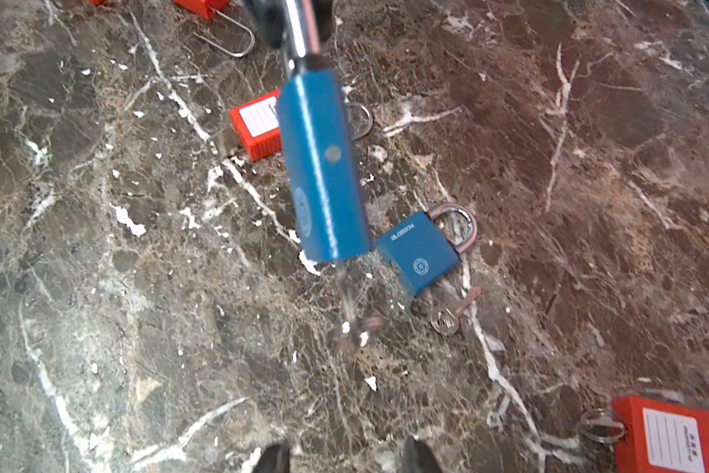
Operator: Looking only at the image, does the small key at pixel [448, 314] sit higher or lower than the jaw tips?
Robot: Higher
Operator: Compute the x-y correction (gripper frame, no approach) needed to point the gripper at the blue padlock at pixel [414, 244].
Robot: 2.1 inches right, 2.5 inches down
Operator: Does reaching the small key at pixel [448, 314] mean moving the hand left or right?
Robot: Right
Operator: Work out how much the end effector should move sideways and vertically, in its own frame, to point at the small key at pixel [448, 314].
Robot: 2.9 inches right, 3.9 inches down
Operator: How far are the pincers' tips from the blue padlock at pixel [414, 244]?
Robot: About 8.4 inches
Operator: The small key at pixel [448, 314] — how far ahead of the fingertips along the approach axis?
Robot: About 6.7 inches
